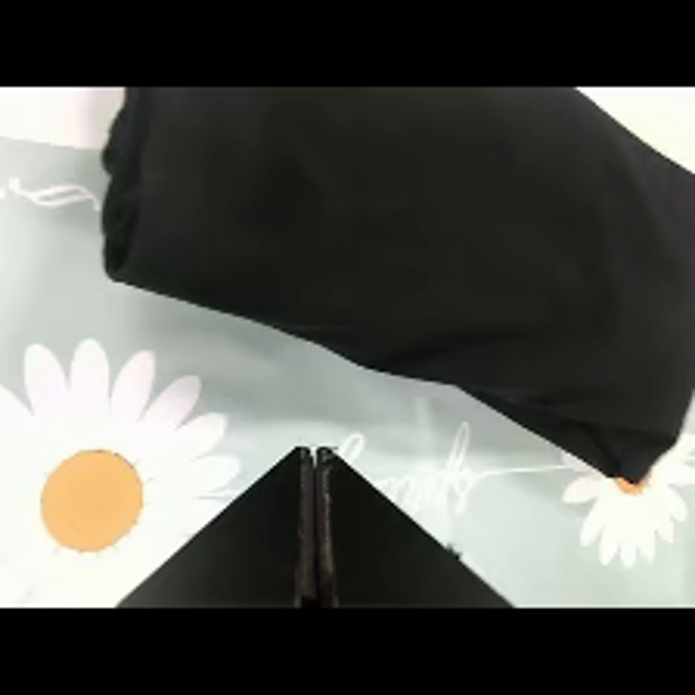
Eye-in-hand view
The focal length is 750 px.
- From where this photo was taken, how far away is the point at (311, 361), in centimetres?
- 33.0 centimetres
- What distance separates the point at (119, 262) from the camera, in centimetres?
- 28.5 centimetres
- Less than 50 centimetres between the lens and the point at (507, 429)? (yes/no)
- Yes
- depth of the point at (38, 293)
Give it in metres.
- 0.272 metres
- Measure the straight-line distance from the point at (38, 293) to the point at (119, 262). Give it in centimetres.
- 3.2 centimetres
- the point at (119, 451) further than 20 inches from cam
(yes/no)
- No
